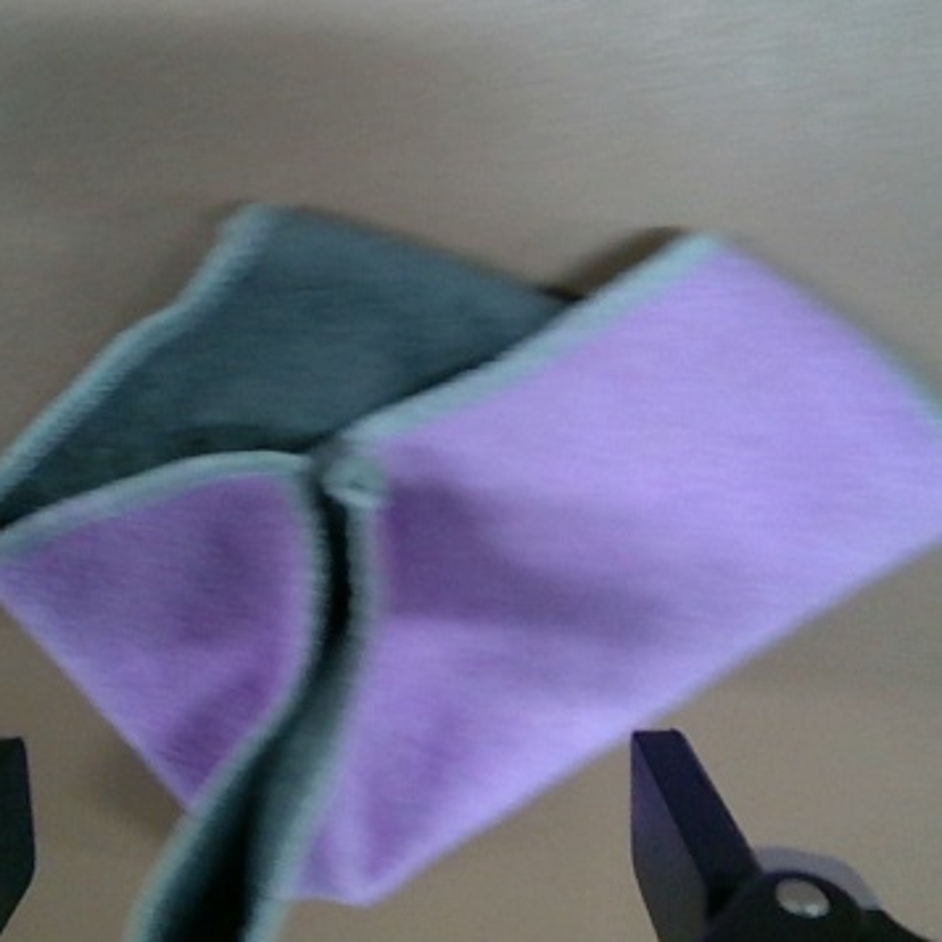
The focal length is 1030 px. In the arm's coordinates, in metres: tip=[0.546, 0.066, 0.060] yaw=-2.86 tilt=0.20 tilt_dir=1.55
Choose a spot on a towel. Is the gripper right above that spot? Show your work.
Towel: at (386, 529)
Spot straight below the gripper: (357, 614)
Error right in the image ≈ 0.005 m
Error up in the image ≈ 0.015 m
Image right, in the arm's axes = (cos(yaw), sin(yaw)) = (cos(-2.86), sin(-2.86)) = (-0.961, -0.278)
Image up, in the arm's axes = (-sin(yaw), cos(yaw)) = (0.278, -0.961)
Move = error right × image right + error up × image up = 0.005 × (-0.961, -0.278) + 0.015 × (0.278, -0.961) = (-0.001, -0.016) m
Target = tip + move = (0.546, 0.066) + (-0.001, -0.016) = (0.545, 0.050) m
Distance to move = √((-0.001)² + (-0.016)²) = 0.016 m
Lined up (within 0.02 m)? 0.016 < 0.02, so yes
